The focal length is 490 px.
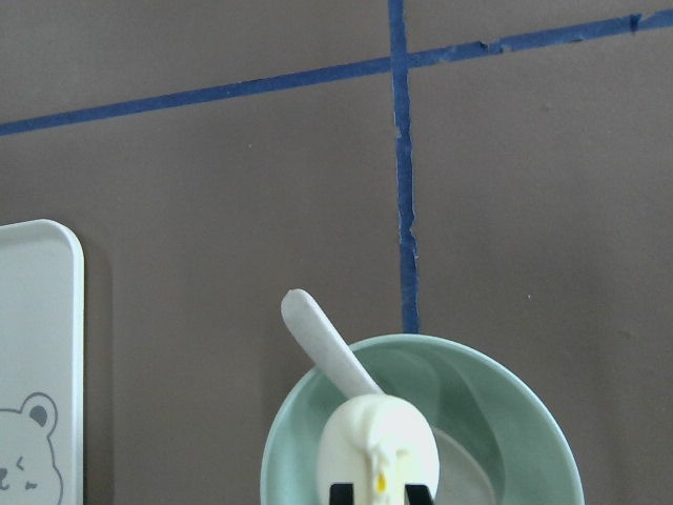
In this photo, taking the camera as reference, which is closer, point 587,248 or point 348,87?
point 587,248

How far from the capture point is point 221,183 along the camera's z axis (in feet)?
1.04

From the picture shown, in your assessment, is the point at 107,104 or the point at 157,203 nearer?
the point at 157,203

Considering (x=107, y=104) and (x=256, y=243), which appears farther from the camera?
(x=107, y=104)

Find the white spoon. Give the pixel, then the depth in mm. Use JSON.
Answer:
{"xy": [321, 341], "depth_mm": 225}

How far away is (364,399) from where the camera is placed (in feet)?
0.65

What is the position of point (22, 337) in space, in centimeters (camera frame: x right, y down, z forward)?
(-22.2, 6.1, 34.2)

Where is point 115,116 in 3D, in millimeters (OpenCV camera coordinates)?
(-160, -97, 349)

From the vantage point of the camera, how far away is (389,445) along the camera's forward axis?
17.8 centimetres

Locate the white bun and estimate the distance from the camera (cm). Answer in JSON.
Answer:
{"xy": [379, 443], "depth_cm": 17.8}

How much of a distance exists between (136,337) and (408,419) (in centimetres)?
20.7

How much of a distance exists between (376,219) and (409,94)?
78mm

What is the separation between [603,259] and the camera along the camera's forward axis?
0.830ft

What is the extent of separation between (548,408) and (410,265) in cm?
10.3

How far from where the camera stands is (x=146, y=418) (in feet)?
1.02

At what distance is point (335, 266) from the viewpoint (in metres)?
0.29

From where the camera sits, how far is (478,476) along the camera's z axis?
250 mm

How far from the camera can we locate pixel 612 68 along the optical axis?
0.864 feet

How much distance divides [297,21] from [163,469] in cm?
29.9
